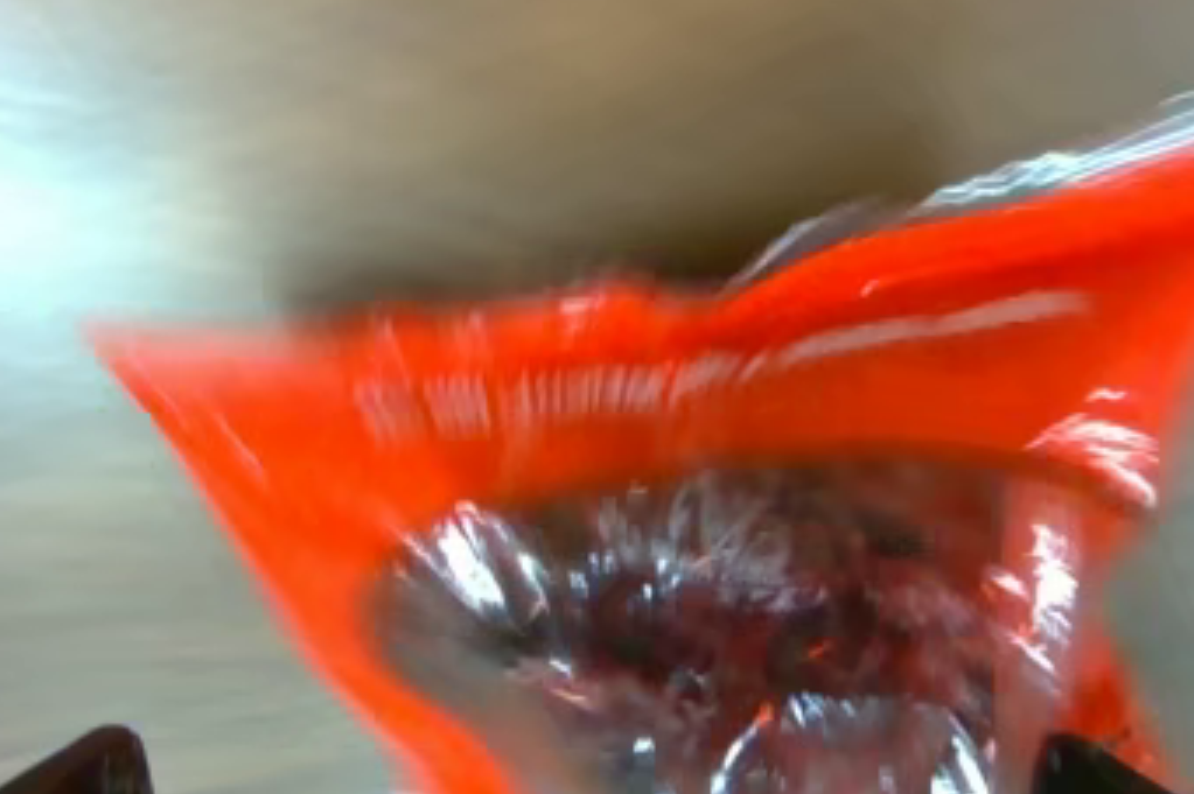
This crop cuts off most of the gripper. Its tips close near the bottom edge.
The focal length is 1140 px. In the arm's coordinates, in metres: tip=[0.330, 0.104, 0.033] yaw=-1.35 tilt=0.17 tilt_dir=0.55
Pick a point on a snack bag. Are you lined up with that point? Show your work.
Snack bag: pixel (681, 540)
Going straight down, the gripper lands at: (606, 588)
Error right in the picture ≈ 0.009 m
Error up in the picture ≈ 0.007 m
Picture right, in the arm's axes = (cos(yaw), sin(yaw)) = (cos(-1.35), sin(-1.35)) = (0.219, -0.976)
Picture up, in the arm's axes = (-sin(yaw), cos(yaw)) = (0.976, 0.219)
Move = error right × picture right + error up × picture up = 0.009 × (0.219, -0.976) + 0.007 × (0.976, 0.219) = (0.009, -0.007) m
New position = tip + move = (0.330, 0.104) + (0.009, -0.007) = (0.339, 0.097) m
Length of the move = √(0.009² + (-0.007)²) = 0.011 m
Lined up (within 0.02 m)? 0.011 < 0.02, so yes
